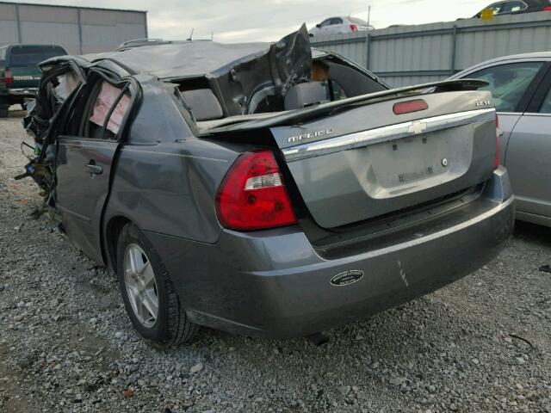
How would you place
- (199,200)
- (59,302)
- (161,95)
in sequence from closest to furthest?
1. (199,200)
2. (161,95)
3. (59,302)

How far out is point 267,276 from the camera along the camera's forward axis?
2.19 meters

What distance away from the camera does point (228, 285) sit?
7.63ft

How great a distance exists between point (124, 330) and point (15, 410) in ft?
2.69

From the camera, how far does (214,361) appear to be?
2.91m

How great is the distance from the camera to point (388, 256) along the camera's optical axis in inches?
93.7

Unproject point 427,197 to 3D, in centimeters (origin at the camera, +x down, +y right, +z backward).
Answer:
(-4, 75, -266)

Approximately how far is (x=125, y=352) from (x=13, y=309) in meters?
1.06

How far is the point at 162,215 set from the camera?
260 centimetres

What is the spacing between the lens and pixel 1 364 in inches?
116

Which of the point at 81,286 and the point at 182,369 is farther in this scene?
the point at 81,286

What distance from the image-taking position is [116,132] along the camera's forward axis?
3.18 metres

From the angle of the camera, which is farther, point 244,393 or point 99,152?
point 99,152

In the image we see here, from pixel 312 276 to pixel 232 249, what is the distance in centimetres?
35

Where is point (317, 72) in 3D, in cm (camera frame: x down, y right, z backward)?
(-107, 33, -433)

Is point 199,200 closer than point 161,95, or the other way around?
point 199,200

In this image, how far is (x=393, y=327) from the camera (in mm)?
3154

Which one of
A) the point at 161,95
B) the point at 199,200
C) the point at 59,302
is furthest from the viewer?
the point at 59,302

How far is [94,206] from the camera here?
3.30 metres

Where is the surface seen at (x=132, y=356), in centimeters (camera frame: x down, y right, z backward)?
(83, -79, -299)

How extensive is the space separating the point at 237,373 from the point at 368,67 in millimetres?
12630

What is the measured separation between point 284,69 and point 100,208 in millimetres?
1705

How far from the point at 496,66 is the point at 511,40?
7.10 m
